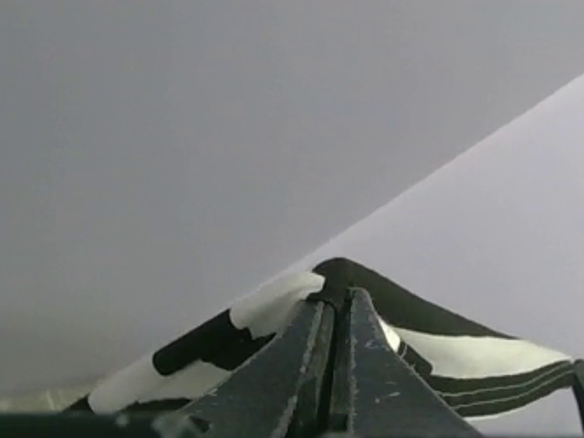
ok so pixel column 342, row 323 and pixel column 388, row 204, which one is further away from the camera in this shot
Pixel column 388, row 204
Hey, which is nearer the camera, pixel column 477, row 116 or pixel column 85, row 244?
Pixel column 85, row 244
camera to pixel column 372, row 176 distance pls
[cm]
75.6 centimeters
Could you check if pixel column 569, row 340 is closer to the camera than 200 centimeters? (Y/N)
Y
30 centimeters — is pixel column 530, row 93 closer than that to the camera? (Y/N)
N
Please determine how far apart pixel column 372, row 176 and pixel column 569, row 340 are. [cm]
31.9 centimeters
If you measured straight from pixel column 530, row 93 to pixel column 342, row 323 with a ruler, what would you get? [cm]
74.4 centimeters
